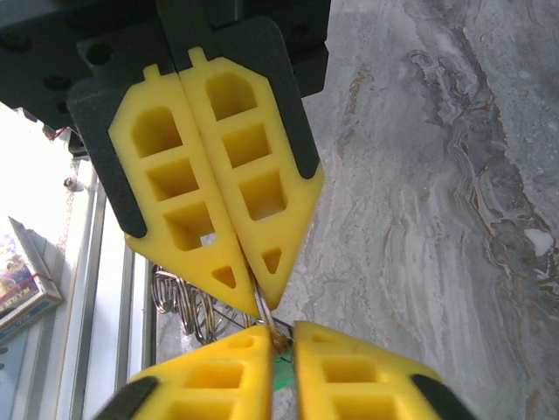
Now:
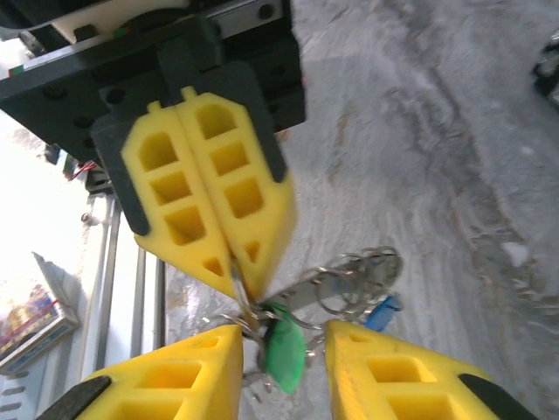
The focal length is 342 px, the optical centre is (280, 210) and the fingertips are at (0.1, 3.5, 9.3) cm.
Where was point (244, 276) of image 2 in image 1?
[260, 287]
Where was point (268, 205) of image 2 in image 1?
[292, 205]
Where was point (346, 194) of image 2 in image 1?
[357, 168]
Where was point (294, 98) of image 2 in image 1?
[315, 64]
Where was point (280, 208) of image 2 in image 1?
[306, 209]
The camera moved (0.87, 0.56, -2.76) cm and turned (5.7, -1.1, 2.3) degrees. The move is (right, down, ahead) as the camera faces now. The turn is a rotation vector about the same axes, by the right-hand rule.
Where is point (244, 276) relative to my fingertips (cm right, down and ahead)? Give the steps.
Same point in image 1: (260, 287)
Lens distortion: small
With the camera's turn undone = (260, 287) rotated by (-5.7, 1.1, -2.3) degrees = (270, 324)
Disparity in y = 324 − 276 = 48 px
Pixels from centre = 324 − 210 = 114 px
Depth = (focal length × move down − pixels from centre × move ahead) / disparity = (342 × 0.56 − 114 × (-2.76)) / 48 = (191.52 − (-314.64)) / 48 = 506.16 / 48 = 10.5 cm
Right of the camera = (x − centre x) × depth / focal length = (244 − 280) × 10.5 / 342 = -1.1 cm
Down from the camera = (y − centre y) × depth / focal length = (276 − 210) × 10.5 / 342 = 2.0 cm
Offset = (right, down, depth) − fingertips = (-1.1, 2.0, 10.5) − (0.1, 3.5, 9.3) = (-1.2, -1.5, 1.2) cm
Between the fingers? no
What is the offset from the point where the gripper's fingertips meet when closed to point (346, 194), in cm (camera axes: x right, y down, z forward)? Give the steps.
Same point in image 1: (357, 168)
Lens distortion: small
With the camera's turn undone = (357, 168) rotated by (-5.7, 1.1, -2.3) degrees = (362, 199)
Disparity in x = 362 − 346 = 16 px
Pixels from centre = 362 − 280 = 82 px
Depth = (focal length × move right − pixels from centre × move ahead) / disparity = (342 × 0.87 − 82 × (-2.76)) / 16 = (297.54 − (-226.32)) / 16 = 523.86 / 16 = 32.7 cm
Right of the camera = (x − centre x) × depth / focal length = (346 − 280) × 32.7 / 342 = 6.3 cm
Down from the camera = (y − centre y) × depth / focal length = (194 − 210) × 32.7 / 342 = -1.5 cm
Offset = (right, down, depth) − fingertips = (6.3, -1.5, 32.7) − (0.1, 3.5, 9.3) = (6.2, -5.0, 23.4) cm
Between the fingers? no
